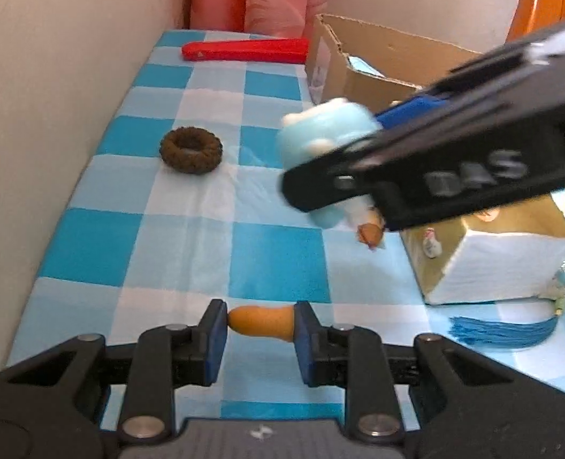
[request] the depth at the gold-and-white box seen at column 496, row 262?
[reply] It's roughly 19.8 centimeters from the lens.
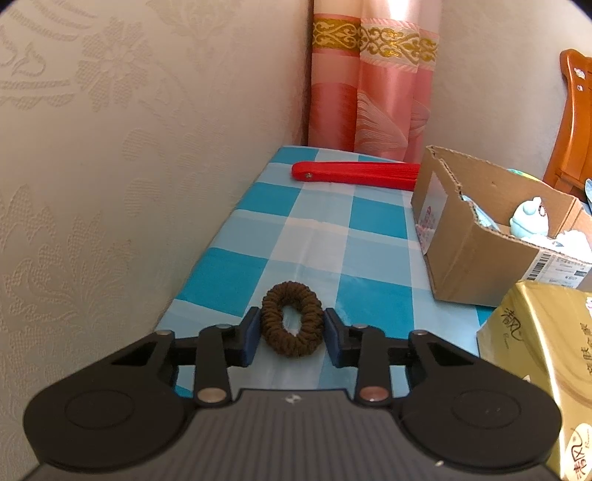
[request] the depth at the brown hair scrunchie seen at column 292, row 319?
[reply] It's roughly 16.4 centimeters from the lens.
